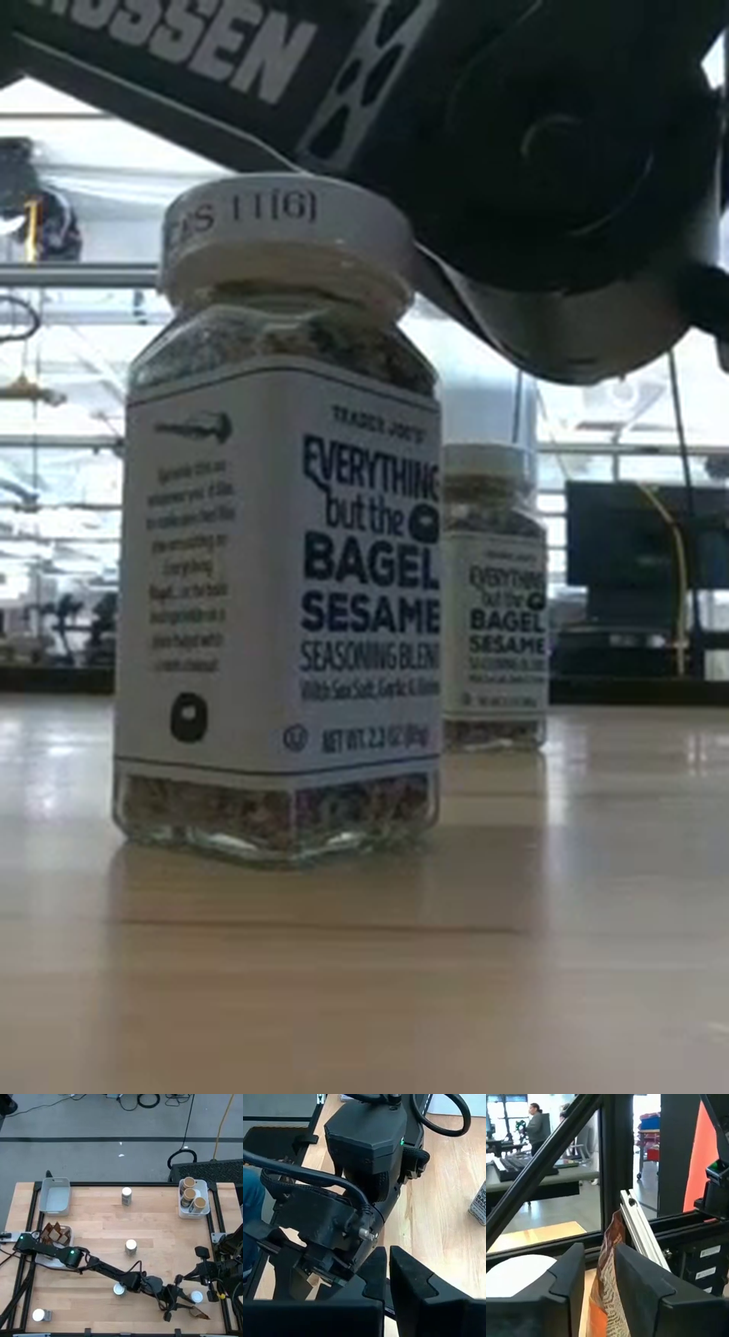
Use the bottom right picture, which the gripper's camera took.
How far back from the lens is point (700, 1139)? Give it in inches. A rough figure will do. It's roughly 75 in from the lens.
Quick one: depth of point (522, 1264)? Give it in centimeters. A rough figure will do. 12 cm from the camera.
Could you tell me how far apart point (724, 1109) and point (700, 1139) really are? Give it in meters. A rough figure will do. Estimated: 1.68 m.
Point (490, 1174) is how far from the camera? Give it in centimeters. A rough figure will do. Roughly 62 cm from the viewpoint.
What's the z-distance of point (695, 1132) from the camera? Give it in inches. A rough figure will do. It's about 79 in away.
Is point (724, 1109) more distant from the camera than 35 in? no
